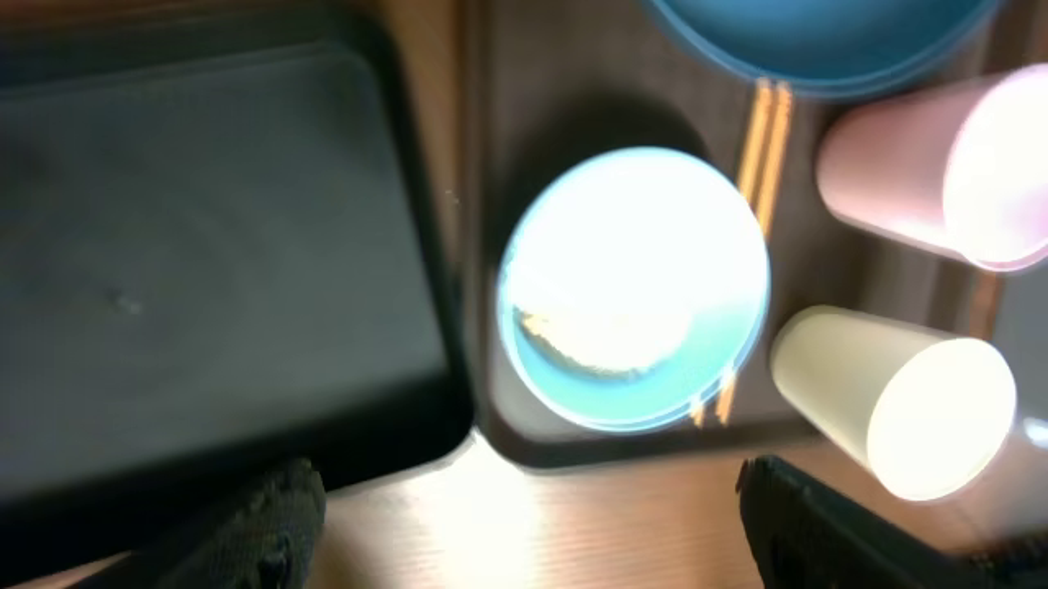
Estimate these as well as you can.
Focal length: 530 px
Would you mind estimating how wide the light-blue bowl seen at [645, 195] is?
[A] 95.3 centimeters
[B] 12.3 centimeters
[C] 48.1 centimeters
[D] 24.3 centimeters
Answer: [B] 12.3 centimeters
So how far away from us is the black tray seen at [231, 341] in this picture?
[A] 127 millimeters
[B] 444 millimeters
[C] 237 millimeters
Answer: [C] 237 millimeters
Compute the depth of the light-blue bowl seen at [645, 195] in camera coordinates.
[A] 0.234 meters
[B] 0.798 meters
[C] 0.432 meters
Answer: [A] 0.234 meters
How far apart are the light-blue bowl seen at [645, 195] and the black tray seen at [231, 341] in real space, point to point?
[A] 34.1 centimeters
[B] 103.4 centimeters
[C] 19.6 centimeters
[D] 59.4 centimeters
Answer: [C] 19.6 centimeters
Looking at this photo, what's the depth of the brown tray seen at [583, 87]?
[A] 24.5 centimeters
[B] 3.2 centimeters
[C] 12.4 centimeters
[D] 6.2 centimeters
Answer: [A] 24.5 centimeters
